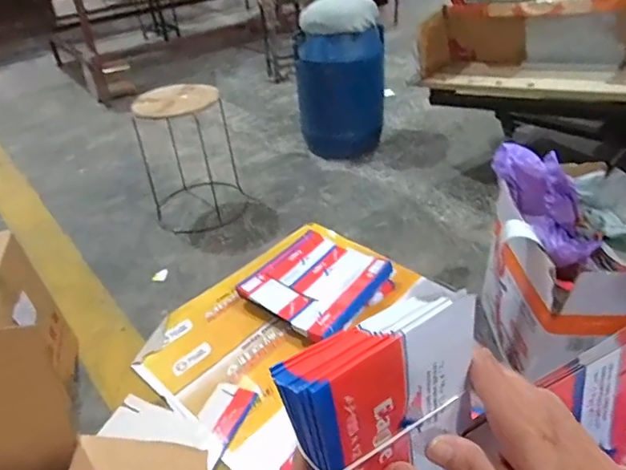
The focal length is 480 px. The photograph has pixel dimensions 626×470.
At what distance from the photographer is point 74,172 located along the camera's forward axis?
210.9 centimetres

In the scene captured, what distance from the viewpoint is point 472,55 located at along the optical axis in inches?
66.98

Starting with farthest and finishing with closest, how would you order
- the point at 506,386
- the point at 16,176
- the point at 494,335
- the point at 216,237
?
the point at 16,176 > the point at 216,237 > the point at 494,335 > the point at 506,386

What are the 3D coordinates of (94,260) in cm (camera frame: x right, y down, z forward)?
(-74.2, 8.6, 163.1)

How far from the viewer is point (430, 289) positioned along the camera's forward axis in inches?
55.03

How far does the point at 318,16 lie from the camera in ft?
6.005

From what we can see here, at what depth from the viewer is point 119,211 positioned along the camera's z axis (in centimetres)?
181.6

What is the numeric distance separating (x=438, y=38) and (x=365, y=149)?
1.741ft

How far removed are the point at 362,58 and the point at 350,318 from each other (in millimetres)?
1093

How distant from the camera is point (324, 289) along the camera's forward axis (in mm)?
1365

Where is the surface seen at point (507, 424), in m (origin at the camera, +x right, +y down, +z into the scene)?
(0.108, 0.106, 0.267)

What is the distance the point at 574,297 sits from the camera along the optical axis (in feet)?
2.895

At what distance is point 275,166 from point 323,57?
1.602 feet

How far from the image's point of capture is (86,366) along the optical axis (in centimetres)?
125.3

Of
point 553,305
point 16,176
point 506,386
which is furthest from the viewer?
point 16,176

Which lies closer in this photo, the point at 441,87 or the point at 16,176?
the point at 441,87

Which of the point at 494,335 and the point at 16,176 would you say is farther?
the point at 16,176

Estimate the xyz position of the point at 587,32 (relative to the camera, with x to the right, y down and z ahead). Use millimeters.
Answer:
(776, -573, 1358)

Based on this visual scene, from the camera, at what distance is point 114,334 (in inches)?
51.97

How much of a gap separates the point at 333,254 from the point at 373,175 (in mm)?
608

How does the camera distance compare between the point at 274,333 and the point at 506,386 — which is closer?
the point at 506,386

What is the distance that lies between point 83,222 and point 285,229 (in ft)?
2.466

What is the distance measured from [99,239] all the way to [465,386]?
65.16 inches
